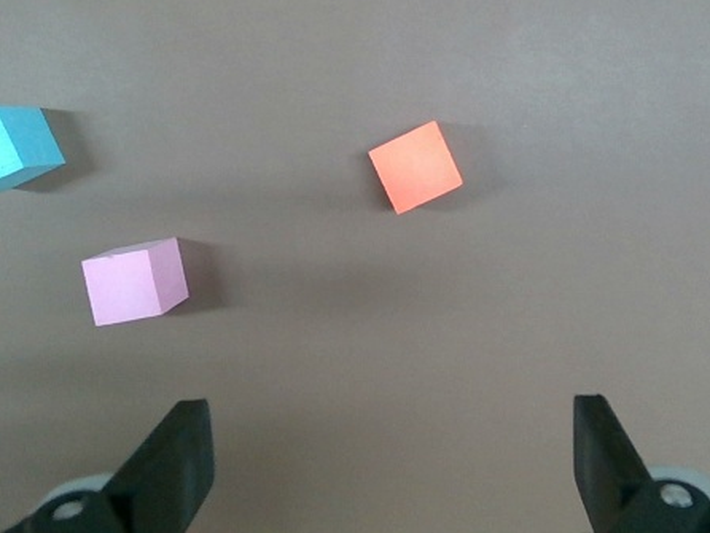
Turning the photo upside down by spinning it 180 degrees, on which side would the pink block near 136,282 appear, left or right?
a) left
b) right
b) right
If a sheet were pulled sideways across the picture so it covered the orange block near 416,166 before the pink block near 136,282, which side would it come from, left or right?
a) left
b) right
b) right
